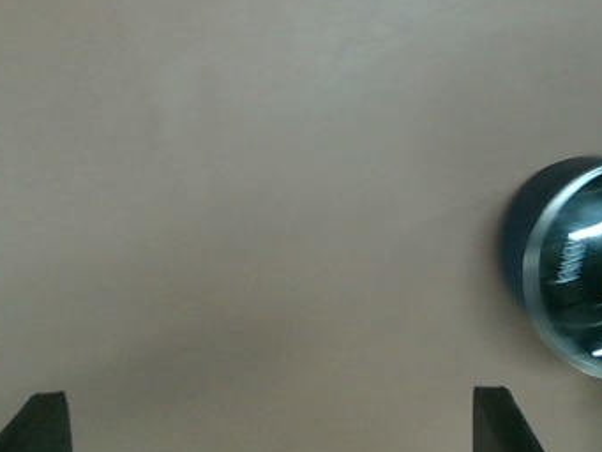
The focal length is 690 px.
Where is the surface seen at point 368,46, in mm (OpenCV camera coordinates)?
(57, -152, 565)

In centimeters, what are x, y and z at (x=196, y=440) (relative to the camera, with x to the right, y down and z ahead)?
(-9.0, 18.5, 61.9)

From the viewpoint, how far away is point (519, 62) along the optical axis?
0.57 meters

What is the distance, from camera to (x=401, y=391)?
61.7cm

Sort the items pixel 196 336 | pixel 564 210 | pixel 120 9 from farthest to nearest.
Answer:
pixel 196 336, pixel 120 9, pixel 564 210

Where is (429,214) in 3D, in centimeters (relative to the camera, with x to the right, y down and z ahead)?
(11.1, -1.1, 59.0)

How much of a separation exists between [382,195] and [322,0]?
172 millimetres

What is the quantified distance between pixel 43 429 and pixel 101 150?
0.46 metres

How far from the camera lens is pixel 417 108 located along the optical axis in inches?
22.62

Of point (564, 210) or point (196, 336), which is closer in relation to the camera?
point (564, 210)

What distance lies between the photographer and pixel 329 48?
0.56 m

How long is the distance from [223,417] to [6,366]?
0.19m

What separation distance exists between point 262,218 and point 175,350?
0.14 m

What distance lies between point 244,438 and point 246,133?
26.7cm

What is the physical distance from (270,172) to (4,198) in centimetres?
22.5

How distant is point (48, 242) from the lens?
0.59 m

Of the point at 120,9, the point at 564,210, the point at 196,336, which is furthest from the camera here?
the point at 196,336

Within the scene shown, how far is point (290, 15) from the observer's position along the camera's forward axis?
0.56 metres

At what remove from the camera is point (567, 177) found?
0.52m

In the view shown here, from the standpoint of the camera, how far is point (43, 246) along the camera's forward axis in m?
0.59

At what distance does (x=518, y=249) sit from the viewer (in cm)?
54.1

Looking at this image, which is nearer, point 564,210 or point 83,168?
point 564,210
